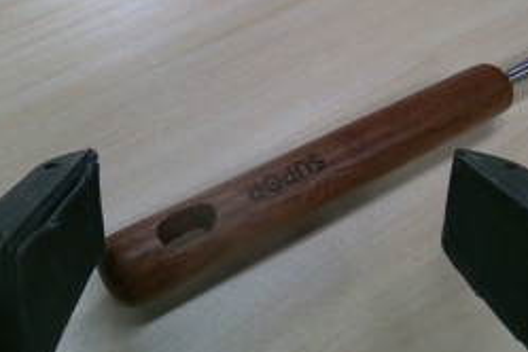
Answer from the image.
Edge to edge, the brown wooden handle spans 0.6 inches.
